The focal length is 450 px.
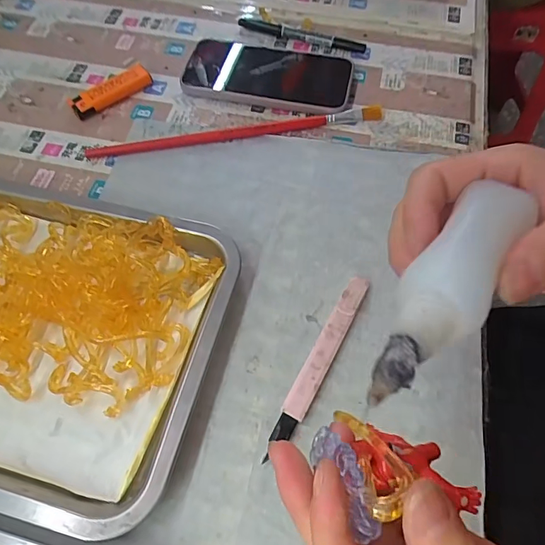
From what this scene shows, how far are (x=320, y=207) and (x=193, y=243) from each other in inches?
4.27

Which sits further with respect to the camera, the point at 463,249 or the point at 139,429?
the point at 139,429

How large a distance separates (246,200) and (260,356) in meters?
0.138

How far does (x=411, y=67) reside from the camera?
1.520 ft

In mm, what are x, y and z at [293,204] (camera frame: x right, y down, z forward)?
(17, -57, 376)

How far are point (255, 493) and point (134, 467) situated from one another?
0.075 m

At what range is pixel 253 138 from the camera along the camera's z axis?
0.415 metres

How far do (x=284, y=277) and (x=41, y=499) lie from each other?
20.6cm

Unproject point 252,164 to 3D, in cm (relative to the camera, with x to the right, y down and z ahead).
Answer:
(-1.8, -9.6, 40.1)

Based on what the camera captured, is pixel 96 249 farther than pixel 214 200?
No

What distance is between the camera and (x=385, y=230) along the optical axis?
355 millimetres

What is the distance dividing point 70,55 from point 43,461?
0.422 m

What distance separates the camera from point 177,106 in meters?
0.440

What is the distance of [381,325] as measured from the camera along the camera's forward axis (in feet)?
1.044

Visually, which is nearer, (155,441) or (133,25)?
(155,441)

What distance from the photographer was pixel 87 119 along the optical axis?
0.430 metres

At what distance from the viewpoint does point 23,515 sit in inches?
9.76

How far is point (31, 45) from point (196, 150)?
25.6cm

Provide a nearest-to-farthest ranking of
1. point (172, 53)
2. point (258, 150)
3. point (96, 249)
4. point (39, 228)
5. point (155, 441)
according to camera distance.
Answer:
1. point (155, 441)
2. point (96, 249)
3. point (39, 228)
4. point (258, 150)
5. point (172, 53)

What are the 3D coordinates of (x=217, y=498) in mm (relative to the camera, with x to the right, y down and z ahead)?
(-33, 134, 266)

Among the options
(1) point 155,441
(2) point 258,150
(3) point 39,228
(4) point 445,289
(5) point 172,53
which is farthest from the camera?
(5) point 172,53

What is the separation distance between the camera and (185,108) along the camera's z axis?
439mm

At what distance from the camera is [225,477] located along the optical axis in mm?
272
